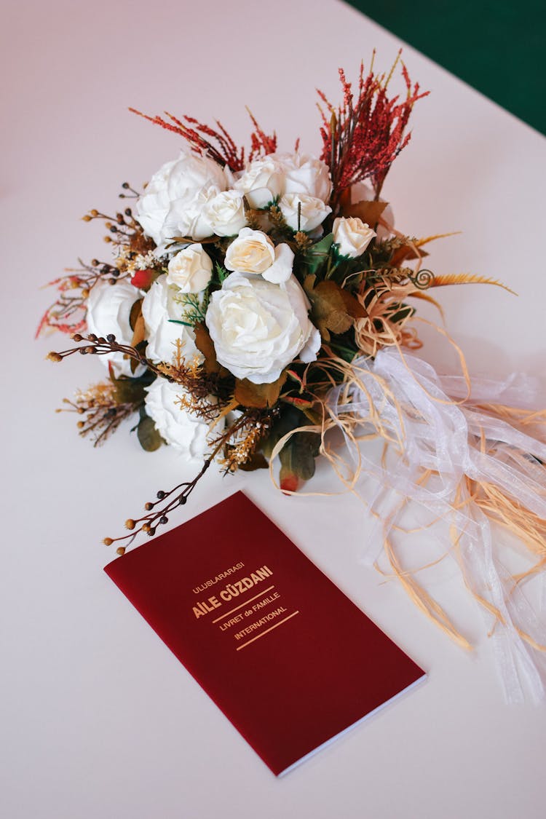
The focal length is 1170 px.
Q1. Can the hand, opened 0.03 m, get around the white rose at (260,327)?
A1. No

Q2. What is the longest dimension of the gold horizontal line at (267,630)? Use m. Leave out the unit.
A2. 0.042

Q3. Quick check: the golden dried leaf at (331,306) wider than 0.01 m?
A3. Yes

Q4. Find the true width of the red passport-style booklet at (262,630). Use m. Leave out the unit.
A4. 0.095

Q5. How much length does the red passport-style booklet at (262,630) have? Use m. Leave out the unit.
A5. 0.157

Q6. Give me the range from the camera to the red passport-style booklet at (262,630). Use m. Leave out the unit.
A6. 0.668

